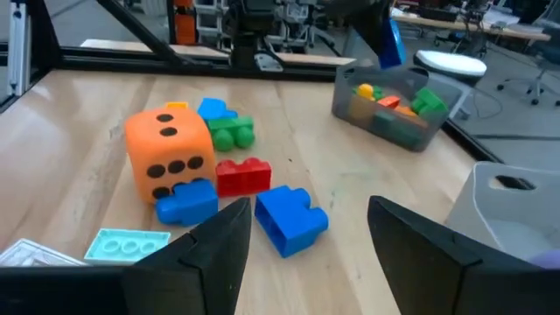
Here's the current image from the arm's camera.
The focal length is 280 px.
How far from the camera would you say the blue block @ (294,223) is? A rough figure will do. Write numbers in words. Twenty-seven centimetres
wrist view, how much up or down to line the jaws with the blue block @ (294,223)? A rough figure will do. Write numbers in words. Ten centimetres down
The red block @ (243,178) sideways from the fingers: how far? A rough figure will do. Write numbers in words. Five centimetres to the left
